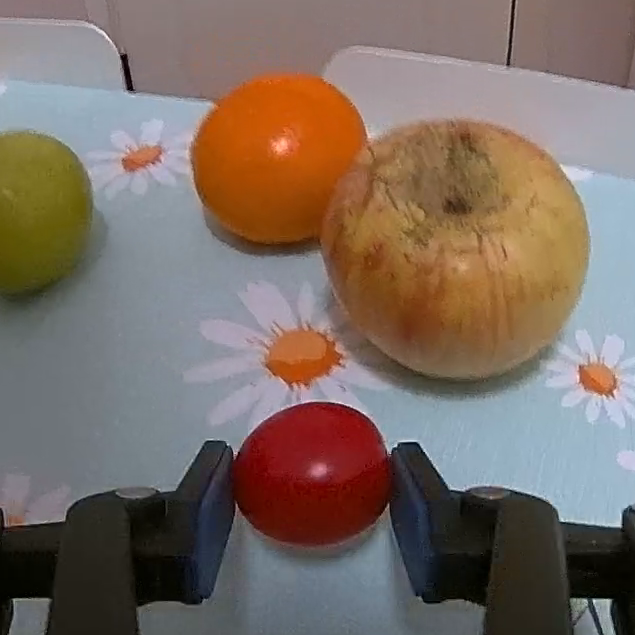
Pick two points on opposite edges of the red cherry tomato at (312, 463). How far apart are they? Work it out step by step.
True size ≈ 2.8 cm
Edges: (312, 402), (312, 548)
Apparent size = 548 − 402 = 146 px
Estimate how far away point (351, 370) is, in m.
0.219
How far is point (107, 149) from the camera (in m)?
0.316
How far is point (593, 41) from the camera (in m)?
1.078
